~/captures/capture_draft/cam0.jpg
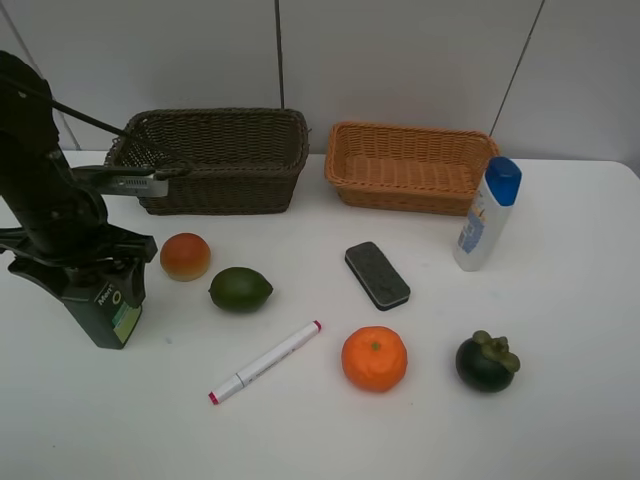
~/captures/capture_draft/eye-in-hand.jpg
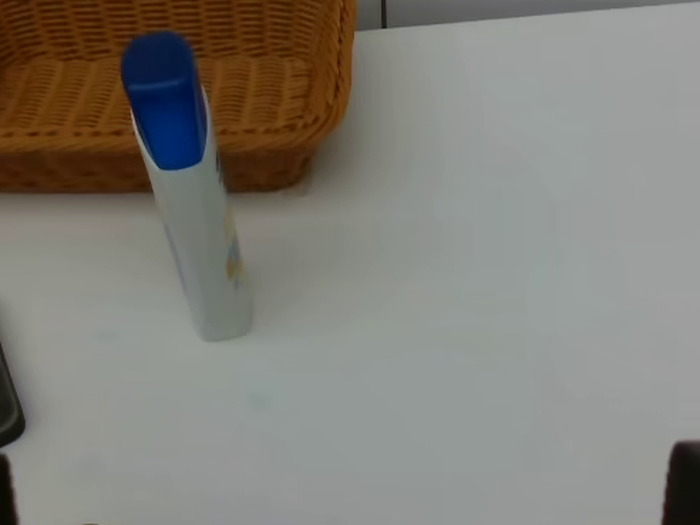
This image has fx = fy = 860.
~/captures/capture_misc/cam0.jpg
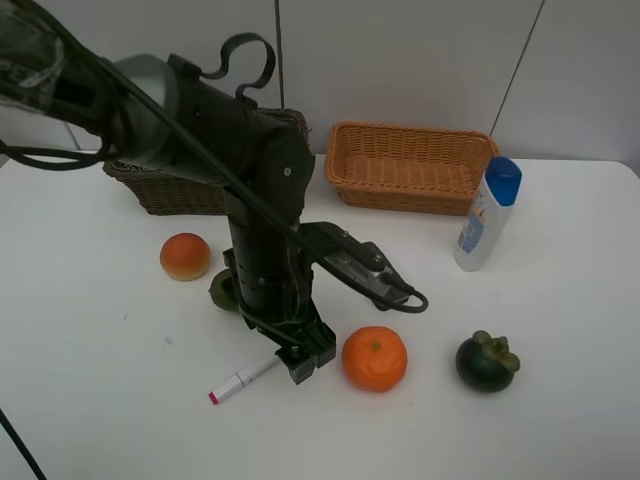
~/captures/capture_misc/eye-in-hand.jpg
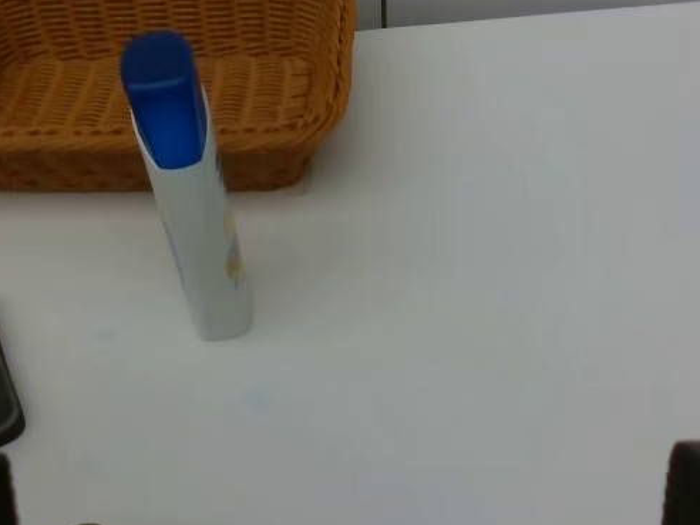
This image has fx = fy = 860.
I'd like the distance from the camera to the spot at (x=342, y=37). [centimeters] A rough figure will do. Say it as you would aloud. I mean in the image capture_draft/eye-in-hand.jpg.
fifty-five centimetres
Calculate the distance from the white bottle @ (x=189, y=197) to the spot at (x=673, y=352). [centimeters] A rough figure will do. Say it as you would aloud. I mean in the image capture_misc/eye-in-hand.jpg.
twenty-six centimetres
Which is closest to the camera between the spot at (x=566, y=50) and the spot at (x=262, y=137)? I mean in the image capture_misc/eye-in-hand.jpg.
the spot at (x=262, y=137)
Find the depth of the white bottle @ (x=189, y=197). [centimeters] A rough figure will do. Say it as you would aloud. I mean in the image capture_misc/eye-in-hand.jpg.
thirty-eight centimetres
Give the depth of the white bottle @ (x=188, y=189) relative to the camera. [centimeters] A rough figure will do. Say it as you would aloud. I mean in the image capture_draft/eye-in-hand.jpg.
thirty-eight centimetres
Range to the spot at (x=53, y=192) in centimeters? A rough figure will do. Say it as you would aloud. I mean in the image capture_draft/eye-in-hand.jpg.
fifty-five centimetres
